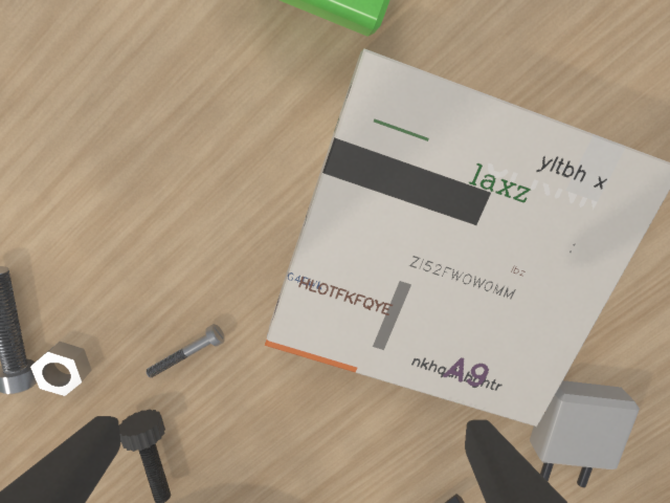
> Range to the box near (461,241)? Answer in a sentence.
The camera is separated from the box near (461,241) by 19 cm.
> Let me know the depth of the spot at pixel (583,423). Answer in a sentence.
The camera's distance to the spot at pixel (583,423) comes out to 22 cm.
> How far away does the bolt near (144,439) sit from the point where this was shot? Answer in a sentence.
Along the camera's viewing axis, the bolt near (144,439) is 22 cm out.
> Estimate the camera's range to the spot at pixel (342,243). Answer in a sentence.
From where the picture was taken, the spot at pixel (342,243) is about 19 cm away.
